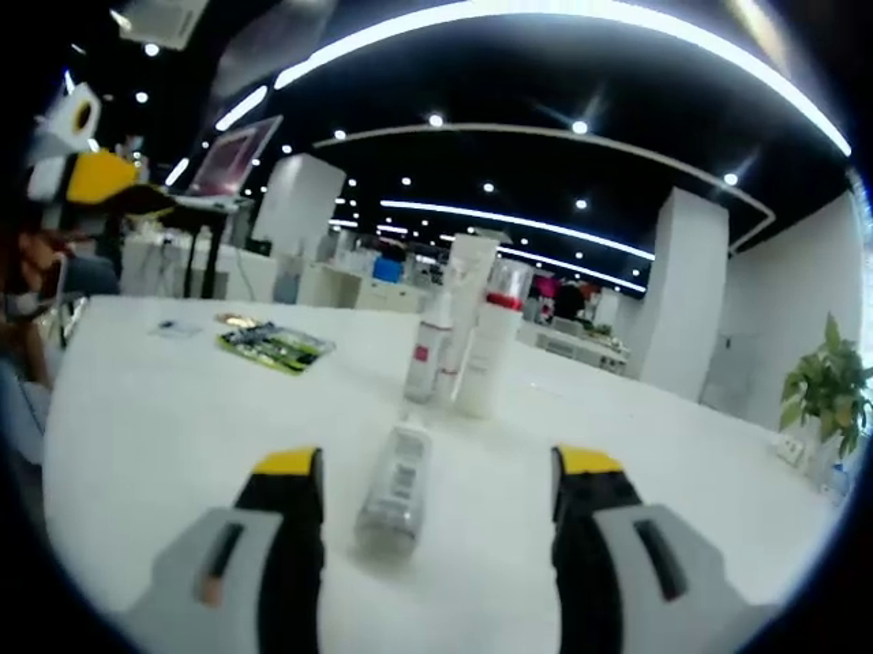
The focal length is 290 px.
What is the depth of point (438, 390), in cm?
31.0
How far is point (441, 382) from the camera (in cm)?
30.9
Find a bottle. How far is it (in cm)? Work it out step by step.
Location: (434, 330)
Edge pixels: (416, 401), (446, 287)
Span in pixels = √((446 − 416)² + (401 − 287)²) = 118 px
Real span ≈ 12.2 cm
Depth = focal length × real span ÷ span in pixels = 290 × 12.2 ÷ 118 = 30.0 cm
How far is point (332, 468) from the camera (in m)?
0.157
